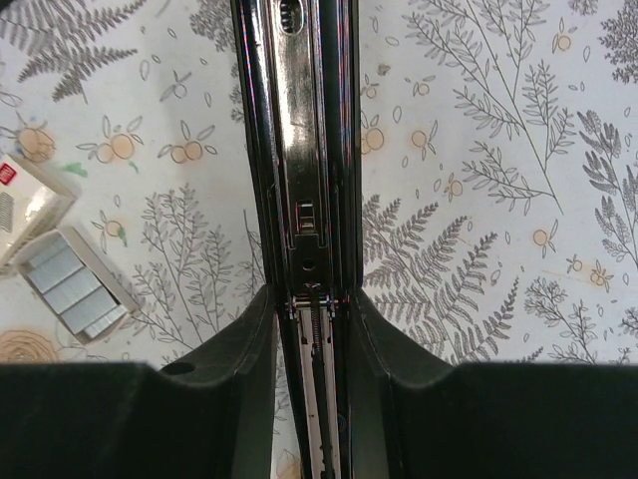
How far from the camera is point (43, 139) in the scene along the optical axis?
20.0 cm

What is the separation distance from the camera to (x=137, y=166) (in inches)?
8.01

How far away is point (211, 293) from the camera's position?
0.687ft

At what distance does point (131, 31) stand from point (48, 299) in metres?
0.142

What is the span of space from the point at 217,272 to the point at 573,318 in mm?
202

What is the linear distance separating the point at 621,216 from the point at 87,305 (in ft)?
0.959

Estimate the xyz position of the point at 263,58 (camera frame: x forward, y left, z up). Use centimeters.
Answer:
(10.8, 1.5, 5.1)

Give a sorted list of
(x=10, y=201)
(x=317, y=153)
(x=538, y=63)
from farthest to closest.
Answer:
(x=538, y=63) → (x=10, y=201) → (x=317, y=153)

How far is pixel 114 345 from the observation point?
208 millimetres

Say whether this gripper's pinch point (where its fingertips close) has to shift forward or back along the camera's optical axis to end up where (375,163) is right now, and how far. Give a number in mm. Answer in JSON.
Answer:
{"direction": "forward", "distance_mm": 61}

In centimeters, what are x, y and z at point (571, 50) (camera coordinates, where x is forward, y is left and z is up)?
(21.3, -13.9, 10.6)

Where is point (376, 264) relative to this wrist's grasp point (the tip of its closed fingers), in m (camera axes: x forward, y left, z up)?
(0.064, -0.032, 0.008)

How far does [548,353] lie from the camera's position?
0.222 m

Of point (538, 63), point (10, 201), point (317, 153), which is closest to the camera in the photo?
point (317, 153)

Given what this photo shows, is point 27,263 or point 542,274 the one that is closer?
point 27,263

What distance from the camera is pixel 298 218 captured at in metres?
0.125

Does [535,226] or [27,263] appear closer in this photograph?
[27,263]

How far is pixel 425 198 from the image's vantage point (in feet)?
0.699

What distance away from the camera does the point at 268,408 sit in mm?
92

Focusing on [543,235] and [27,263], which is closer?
[27,263]

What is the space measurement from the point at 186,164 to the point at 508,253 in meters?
0.182

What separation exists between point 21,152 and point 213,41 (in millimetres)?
115

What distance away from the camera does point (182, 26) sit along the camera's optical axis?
0.201 meters

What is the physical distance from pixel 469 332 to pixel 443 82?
0.138m

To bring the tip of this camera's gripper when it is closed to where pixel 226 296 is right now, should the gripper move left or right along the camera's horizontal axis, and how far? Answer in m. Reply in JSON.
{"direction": "left", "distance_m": 0.048}

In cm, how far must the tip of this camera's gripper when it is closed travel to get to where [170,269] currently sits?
9.7

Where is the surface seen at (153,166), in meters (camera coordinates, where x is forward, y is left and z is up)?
(0.204, 0.087, 0.041)
